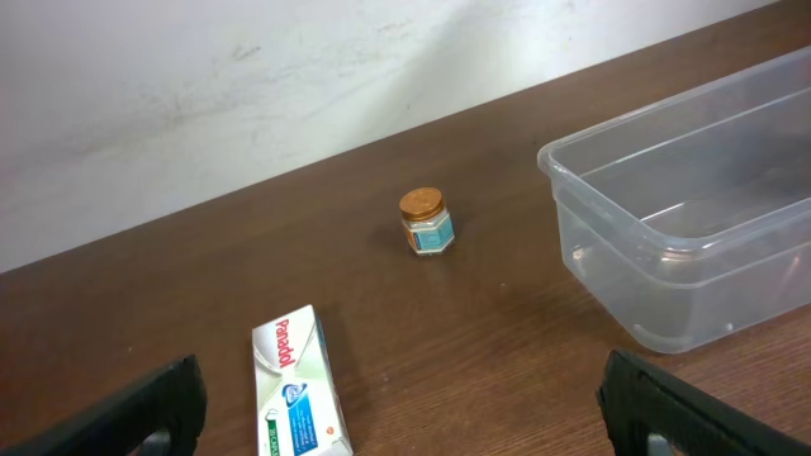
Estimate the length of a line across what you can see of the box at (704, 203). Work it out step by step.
Real size ~ 15.9 cm
Edges: (666, 99), (750, 325)
Size in the image = sqrt((750 - 666)**2 + (325 - 99)**2) = 241 px
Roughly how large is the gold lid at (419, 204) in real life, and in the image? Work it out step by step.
Real size ~ 3.8 cm
Edges: (400, 210), (442, 198)
Size in the image = sqrt((442 - 400)**2 + (210 - 198)**2) = 44 px
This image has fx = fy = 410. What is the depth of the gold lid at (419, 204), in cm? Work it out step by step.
Depth = focal length * real size / size in the image = 410 * 3.8 / 44 = 35.4 cm
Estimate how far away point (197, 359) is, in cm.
35.0
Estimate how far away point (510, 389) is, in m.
0.26
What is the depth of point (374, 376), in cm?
29.2
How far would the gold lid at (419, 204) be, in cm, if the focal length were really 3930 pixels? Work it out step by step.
Depth = focal length * real size / size in the image = 3930 * 3.8 / 44 = 339.4 cm
